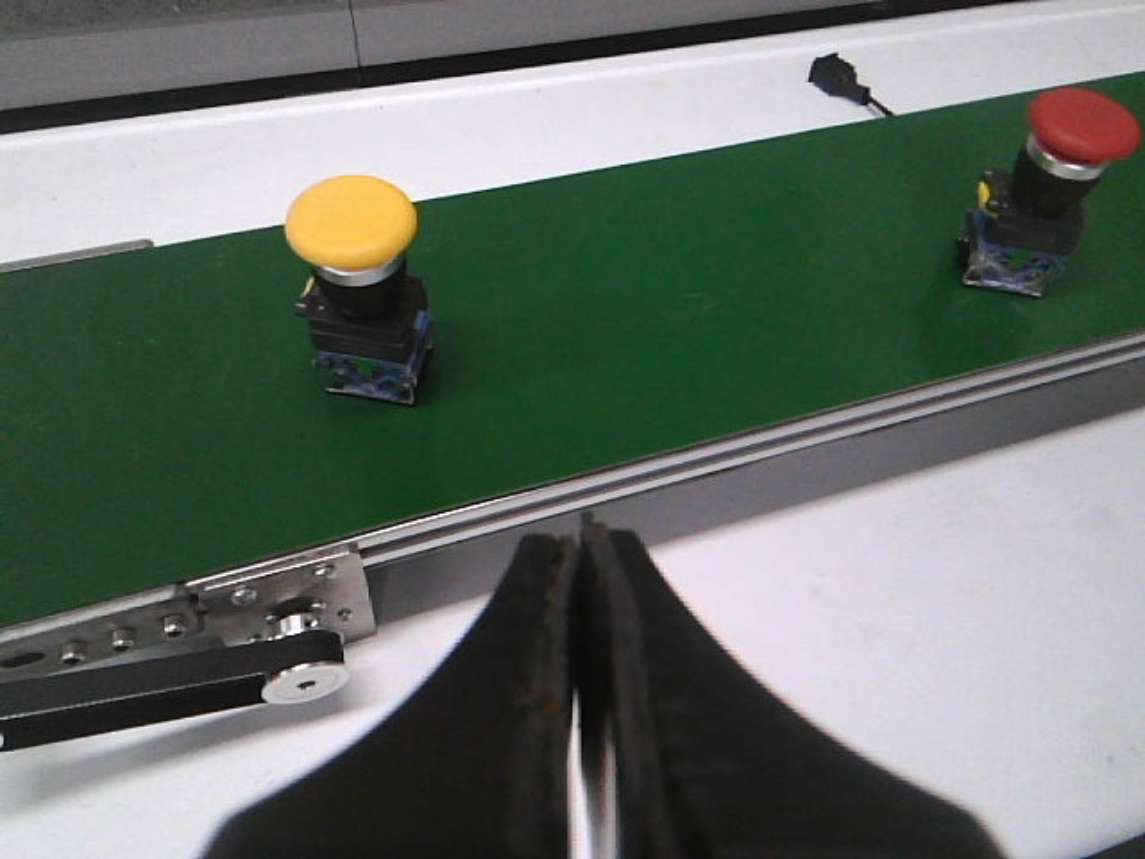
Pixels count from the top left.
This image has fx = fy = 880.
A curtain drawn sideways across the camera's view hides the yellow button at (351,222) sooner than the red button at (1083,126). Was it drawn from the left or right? left
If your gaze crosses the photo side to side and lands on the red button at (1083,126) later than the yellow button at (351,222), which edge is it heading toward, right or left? right
